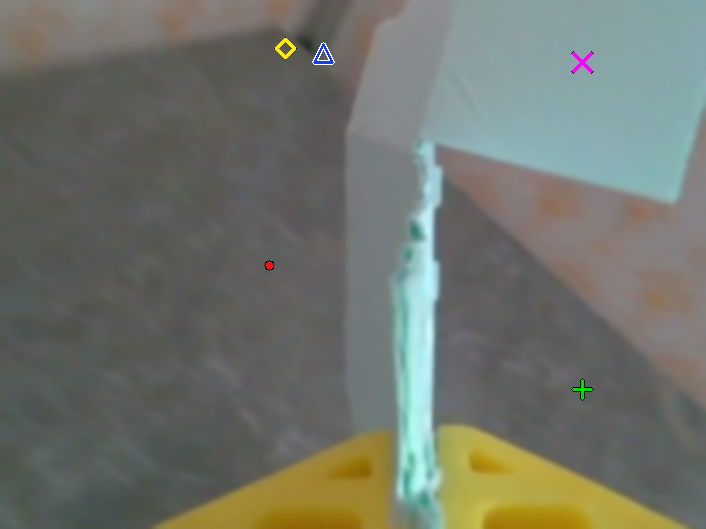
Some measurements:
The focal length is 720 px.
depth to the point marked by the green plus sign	613 millimetres
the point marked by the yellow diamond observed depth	781 millimetres
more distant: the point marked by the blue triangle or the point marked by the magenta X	the point marked by the blue triangle
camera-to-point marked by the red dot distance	558 millimetres
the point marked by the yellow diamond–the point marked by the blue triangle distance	68 millimetres
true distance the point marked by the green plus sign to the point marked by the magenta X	562 millimetres
